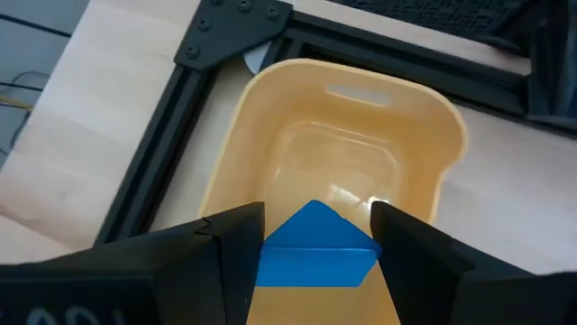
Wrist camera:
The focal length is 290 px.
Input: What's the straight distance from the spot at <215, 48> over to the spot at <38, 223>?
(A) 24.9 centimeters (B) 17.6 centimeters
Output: B
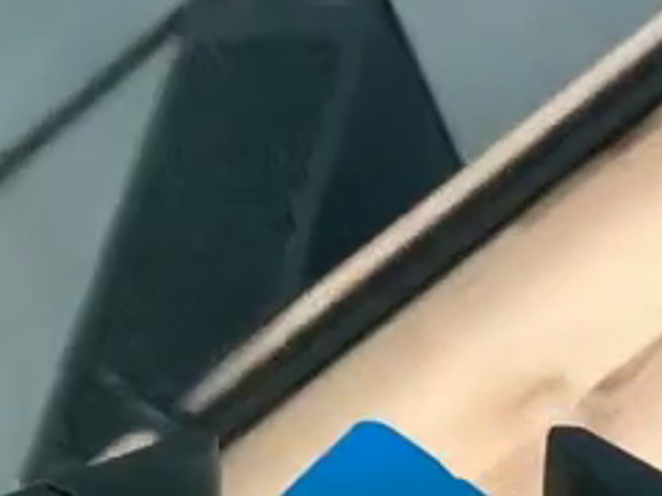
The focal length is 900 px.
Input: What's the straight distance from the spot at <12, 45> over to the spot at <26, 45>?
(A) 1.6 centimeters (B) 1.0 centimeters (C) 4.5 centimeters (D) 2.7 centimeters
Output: C
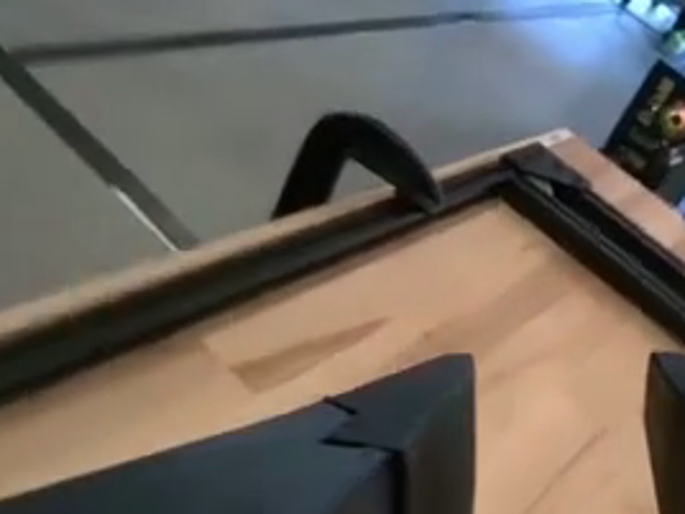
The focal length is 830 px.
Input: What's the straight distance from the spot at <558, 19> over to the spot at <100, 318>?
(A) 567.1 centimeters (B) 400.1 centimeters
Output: B
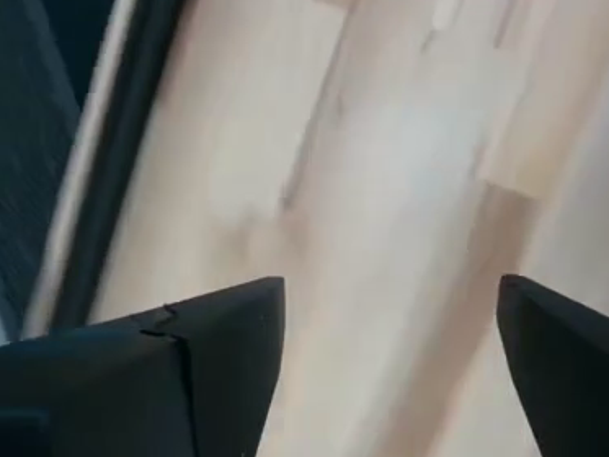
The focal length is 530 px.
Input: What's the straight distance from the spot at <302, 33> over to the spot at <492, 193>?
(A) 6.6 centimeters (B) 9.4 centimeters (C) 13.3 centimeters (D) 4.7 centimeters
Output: C
